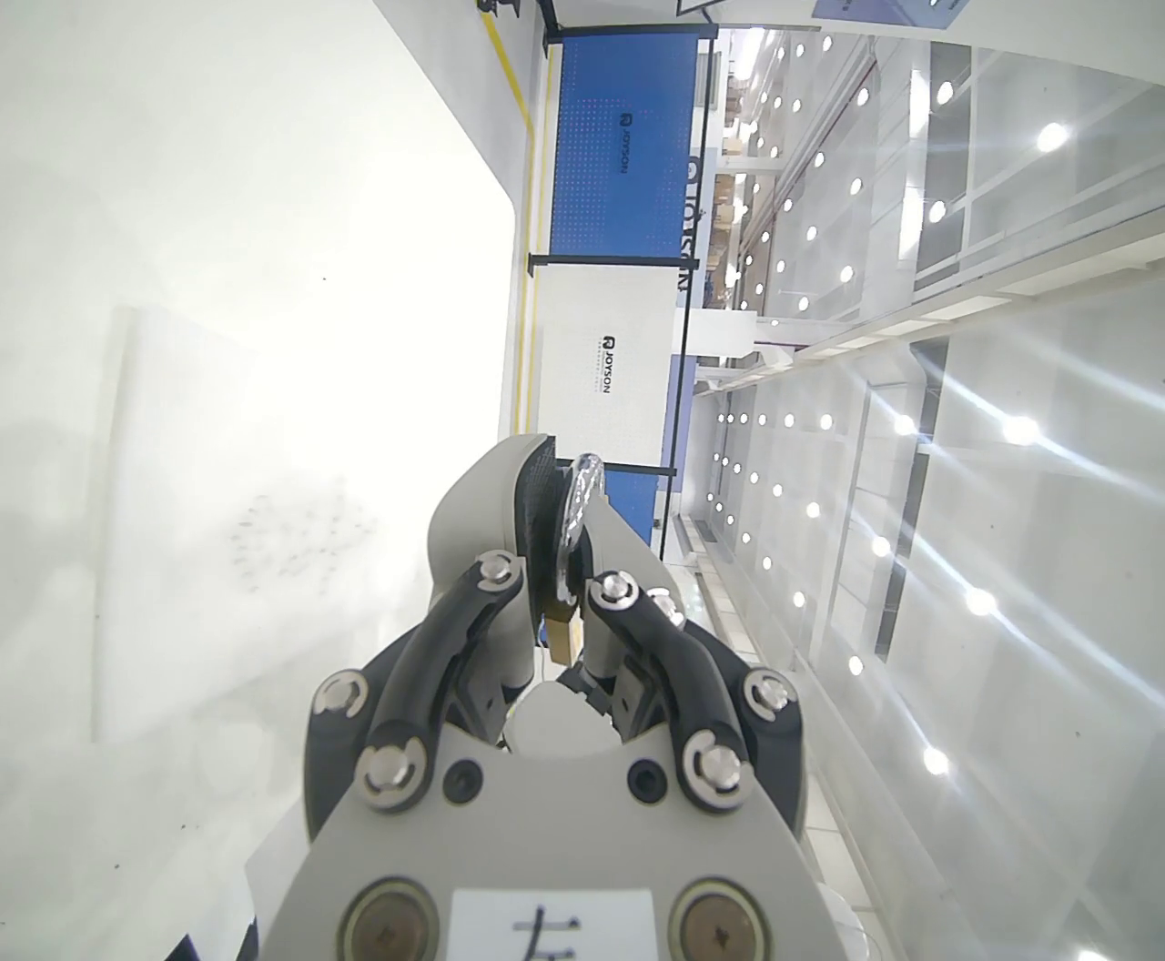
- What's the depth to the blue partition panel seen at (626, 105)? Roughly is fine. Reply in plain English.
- It's 277 cm away.
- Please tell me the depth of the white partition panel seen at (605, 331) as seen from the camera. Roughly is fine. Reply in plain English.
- I'd estimate 312 cm.
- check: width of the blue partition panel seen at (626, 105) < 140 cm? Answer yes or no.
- Yes.
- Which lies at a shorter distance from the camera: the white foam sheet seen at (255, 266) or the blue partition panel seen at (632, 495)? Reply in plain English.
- The white foam sheet, I think.
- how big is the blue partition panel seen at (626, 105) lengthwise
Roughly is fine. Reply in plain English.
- I make the blue partition panel seen at (626, 105) about 141 cm.
